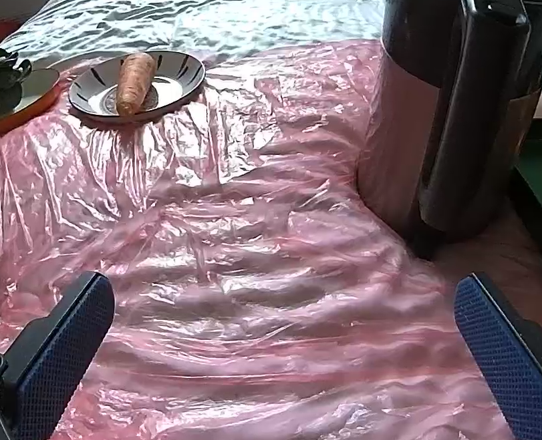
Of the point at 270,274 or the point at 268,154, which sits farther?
the point at 268,154

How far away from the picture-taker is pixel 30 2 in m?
1.66

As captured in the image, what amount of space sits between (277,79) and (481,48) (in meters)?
0.37

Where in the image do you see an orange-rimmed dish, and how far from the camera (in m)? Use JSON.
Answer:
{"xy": [38, 101], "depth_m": 0.468}

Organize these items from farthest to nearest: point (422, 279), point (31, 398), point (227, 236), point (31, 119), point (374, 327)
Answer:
point (31, 119), point (227, 236), point (422, 279), point (374, 327), point (31, 398)

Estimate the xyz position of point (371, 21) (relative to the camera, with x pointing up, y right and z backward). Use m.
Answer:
(0.354, 0.182, -0.662)

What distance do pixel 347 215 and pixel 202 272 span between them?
0.428 ft

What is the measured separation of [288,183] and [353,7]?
1.847 ft

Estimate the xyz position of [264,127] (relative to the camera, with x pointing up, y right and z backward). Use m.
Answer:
(0.096, -0.006, -0.422)

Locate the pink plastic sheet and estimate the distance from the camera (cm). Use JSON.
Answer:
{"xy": [212, 242], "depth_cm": 31.8}

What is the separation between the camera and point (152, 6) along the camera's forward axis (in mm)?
784

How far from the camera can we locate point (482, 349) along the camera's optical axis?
0.311 ft

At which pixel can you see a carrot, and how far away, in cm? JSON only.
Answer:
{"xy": [135, 81], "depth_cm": 46.1}

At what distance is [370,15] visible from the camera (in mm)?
698

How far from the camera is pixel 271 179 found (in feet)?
1.22

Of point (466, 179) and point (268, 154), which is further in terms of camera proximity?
point (268, 154)

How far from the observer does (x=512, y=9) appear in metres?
0.15

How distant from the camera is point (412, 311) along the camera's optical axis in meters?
0.27

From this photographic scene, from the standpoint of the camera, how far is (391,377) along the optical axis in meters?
0.23

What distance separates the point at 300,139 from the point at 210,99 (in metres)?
0.14

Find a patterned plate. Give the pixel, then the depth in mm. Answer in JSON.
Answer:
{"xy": [172, 71], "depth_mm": 561}
